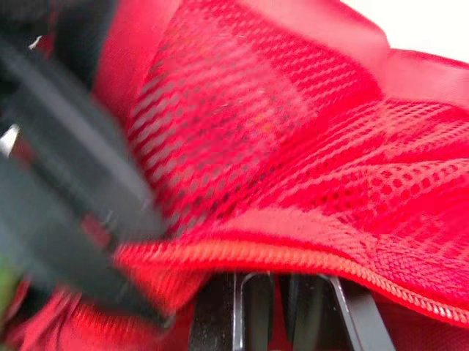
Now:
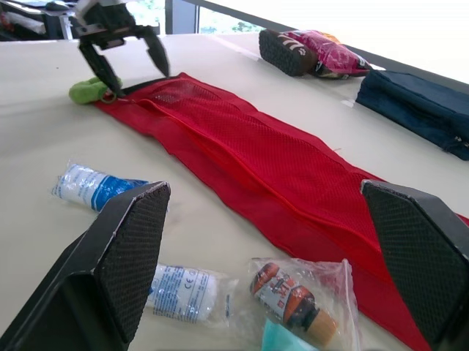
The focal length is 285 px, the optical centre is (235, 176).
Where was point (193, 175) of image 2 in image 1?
out of view
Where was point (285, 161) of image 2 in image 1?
out of view
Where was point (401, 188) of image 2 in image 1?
moved
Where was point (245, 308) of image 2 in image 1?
out of view
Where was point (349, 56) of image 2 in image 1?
out of view
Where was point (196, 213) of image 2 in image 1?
out of view
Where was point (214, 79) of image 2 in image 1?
out of view
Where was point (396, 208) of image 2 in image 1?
on the gripper
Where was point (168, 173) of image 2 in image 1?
out of view
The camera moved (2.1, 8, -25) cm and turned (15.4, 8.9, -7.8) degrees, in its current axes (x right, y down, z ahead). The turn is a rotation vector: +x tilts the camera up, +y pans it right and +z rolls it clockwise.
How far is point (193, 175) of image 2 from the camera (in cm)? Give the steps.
Match in image 1: out of view, so can't triangulate
Estimated depth ≈ 30.6 cm
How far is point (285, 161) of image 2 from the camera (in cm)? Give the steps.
Match in image 1: out of view, so can't triangulate
Estimated depth ≈ 32.0 cm
